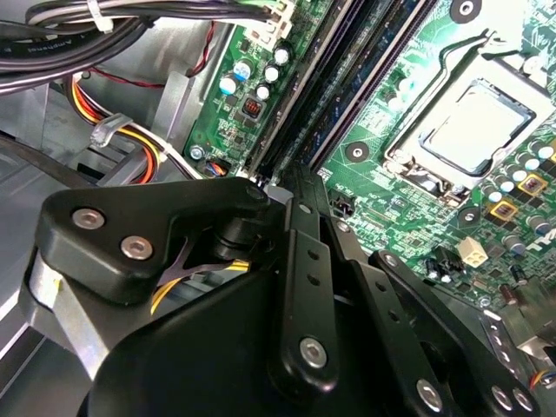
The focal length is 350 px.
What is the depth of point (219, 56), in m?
0.165
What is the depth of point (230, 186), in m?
0.115
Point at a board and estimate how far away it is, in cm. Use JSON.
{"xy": [396, 217], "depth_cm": 19.7}
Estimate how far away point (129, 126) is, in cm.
16.5
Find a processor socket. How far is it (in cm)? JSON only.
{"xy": [481, 108], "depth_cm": 15.4}
